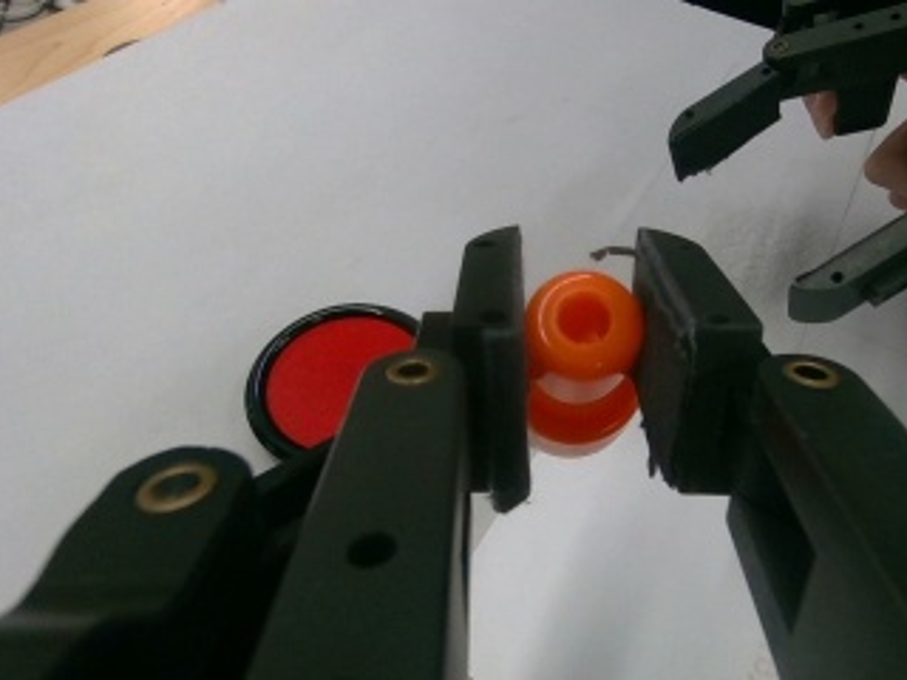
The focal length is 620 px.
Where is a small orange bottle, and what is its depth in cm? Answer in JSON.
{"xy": [582, 318], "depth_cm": 10.7}
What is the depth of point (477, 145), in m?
0.316
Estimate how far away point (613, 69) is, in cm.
37.4
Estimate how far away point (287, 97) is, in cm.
32.6
